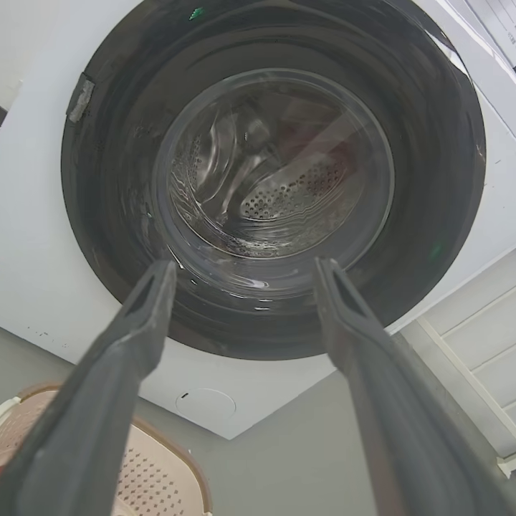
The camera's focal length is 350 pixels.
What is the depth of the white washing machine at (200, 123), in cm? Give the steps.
Real span ≈ 60.6 cm
Edge pixels: (44, 47), (487, 265)
Span in pixels = sqrt((487 - 44)^2 + (265 - 47)^2) = 494 px
Depth = focal length * real span / span in pixels = 350 * 60.6 / 494 = 42.9 cm
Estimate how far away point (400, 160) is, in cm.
40.9
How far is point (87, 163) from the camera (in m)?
0.399
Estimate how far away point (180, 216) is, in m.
0.503
